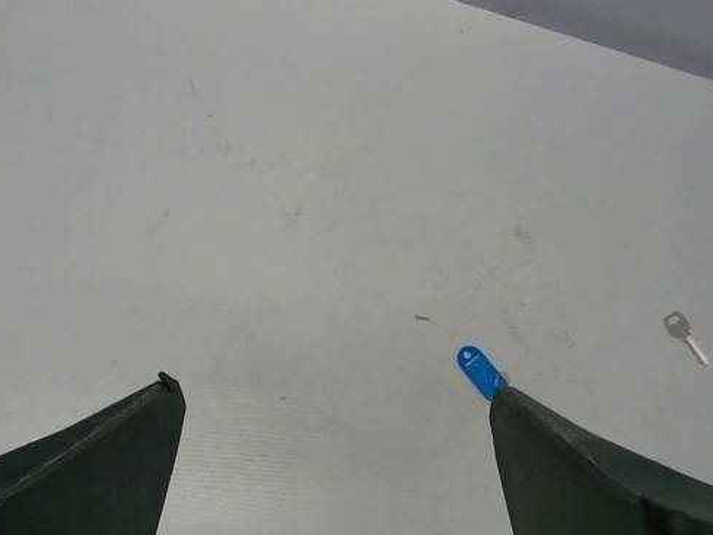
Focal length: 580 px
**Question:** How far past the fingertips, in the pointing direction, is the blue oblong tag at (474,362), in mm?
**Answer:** 176 mm

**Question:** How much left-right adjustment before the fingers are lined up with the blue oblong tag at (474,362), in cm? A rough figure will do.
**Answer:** right by 9 cm

